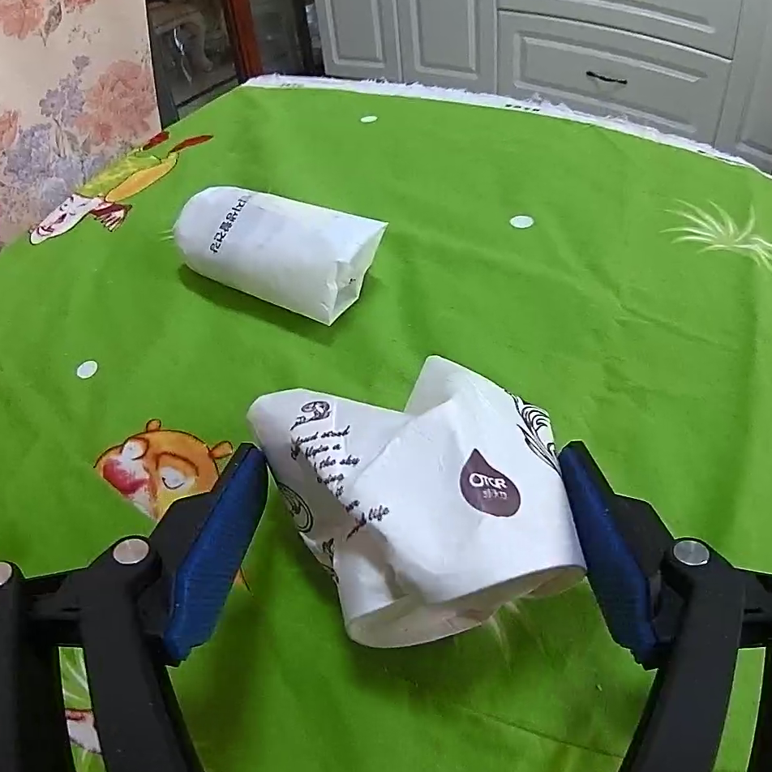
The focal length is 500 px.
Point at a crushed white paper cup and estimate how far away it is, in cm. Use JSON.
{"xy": [302, 258], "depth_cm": 17.6}
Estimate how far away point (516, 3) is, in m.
1.275
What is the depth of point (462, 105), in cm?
31.2
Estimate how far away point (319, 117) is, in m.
0.318
